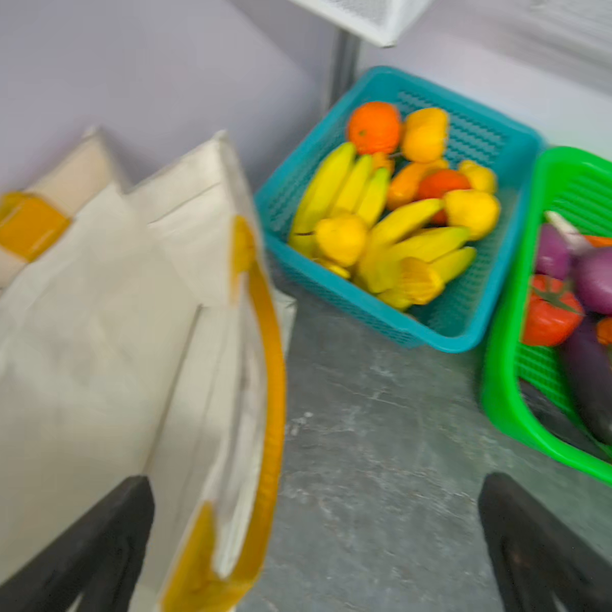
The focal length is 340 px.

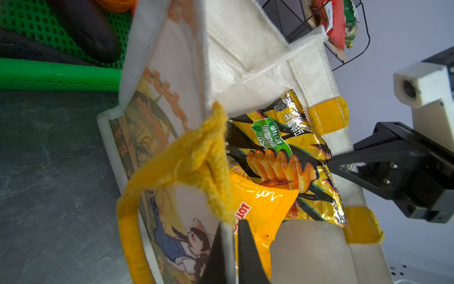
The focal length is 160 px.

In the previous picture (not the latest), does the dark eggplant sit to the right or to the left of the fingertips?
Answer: Right
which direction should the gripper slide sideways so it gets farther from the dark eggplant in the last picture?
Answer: Right
